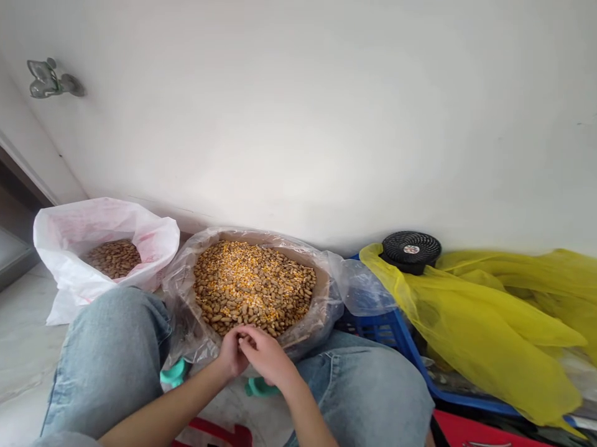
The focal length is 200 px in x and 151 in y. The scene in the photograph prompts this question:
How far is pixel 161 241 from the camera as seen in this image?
544 mm

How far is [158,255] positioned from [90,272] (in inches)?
8.29

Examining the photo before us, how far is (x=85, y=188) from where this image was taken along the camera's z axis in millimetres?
532

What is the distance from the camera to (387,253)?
73.8cm

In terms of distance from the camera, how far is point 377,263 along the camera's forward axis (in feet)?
2.19

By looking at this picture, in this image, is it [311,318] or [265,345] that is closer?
[265,345]

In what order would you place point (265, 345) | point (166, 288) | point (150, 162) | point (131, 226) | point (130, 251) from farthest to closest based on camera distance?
point (130, 251), point (131, 226), point (150, 162), point (166, 288), point (265, 345)

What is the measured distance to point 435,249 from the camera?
0.73 m

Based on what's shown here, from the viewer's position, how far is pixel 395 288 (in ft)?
1.92

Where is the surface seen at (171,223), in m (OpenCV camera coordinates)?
(-0.428, 0.002, 0.581)

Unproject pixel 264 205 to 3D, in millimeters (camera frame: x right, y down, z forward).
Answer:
(-112, -79, 642)

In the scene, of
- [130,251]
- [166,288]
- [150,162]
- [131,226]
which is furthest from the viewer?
[130,251]

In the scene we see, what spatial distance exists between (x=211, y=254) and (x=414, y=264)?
0.67 metres

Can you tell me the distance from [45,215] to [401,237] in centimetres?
100.7

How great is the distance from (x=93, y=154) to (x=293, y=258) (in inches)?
32.57

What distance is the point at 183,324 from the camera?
0.43 m

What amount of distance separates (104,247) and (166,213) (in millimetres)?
326

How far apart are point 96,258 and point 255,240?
0.64 m

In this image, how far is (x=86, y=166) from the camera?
0.47 meters

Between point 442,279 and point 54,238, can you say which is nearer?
point 54,238

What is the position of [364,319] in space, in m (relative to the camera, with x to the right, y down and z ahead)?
(0.177, 0.369, 0.647)

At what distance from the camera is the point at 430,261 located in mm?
758

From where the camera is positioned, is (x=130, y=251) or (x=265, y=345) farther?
(x=130, y=251)
